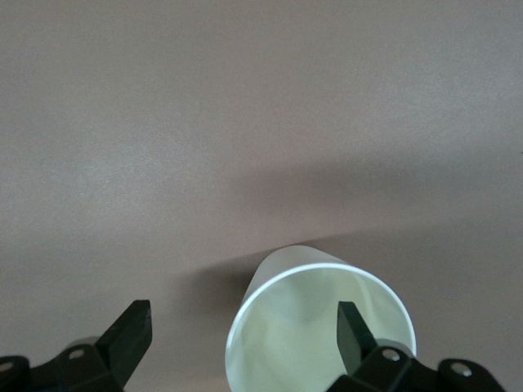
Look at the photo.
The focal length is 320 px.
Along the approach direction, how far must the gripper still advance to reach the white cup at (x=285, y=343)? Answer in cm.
About 2.3 cm

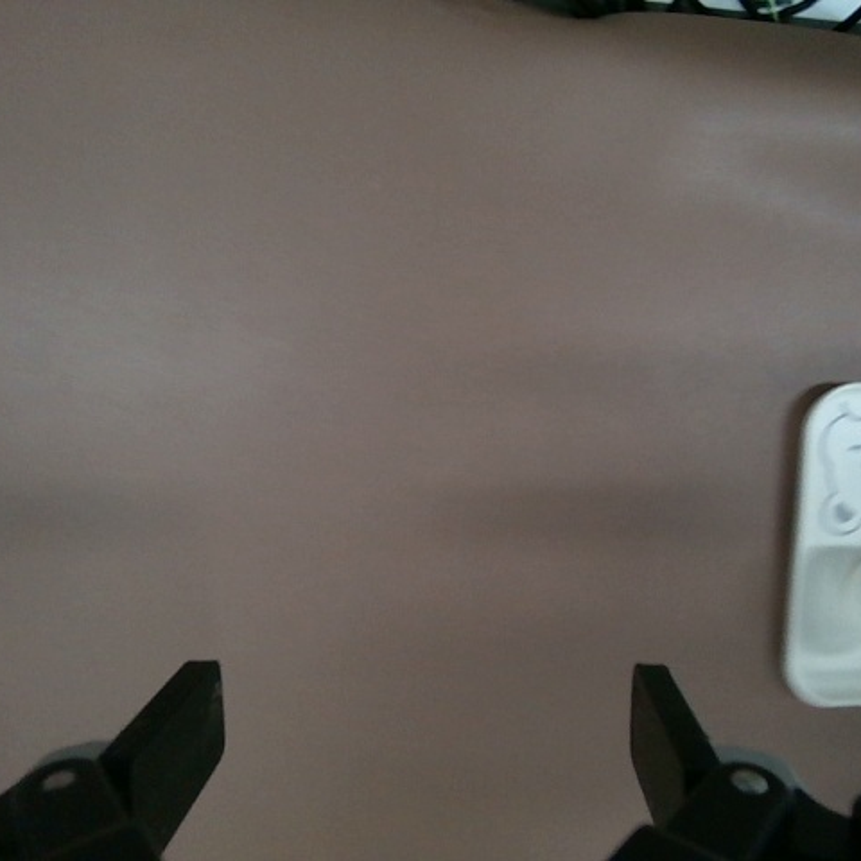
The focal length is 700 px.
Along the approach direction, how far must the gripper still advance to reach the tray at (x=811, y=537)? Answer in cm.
About 30.4 cm

